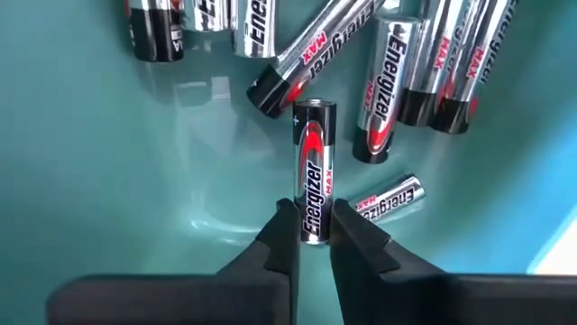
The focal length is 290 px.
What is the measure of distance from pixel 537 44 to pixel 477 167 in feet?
0.148

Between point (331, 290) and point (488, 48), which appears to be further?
point (331, 290)

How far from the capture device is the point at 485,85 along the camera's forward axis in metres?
0.104

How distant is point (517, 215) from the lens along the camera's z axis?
98 millimetres

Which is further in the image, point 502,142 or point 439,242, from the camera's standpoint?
point 439,242

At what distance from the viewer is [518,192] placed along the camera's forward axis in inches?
3.80

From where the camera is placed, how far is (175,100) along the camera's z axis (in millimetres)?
102

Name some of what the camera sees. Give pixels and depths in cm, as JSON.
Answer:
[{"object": "silver-and-black battery", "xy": [314, 162], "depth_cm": 9.6}]

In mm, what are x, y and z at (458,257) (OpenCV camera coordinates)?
(69, 38, 120)

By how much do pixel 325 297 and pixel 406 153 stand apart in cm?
7.0

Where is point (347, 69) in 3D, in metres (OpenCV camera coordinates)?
(0.020, -0.033, 0.101)

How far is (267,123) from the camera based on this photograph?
11.0 centimetres

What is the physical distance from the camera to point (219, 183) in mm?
126

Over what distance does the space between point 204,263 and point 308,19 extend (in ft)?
0.347

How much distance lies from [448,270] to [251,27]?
12.0cm

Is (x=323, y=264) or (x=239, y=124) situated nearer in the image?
(x=239, y=124)

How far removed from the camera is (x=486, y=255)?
4.28 inches

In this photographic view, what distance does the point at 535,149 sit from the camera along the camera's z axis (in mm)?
90
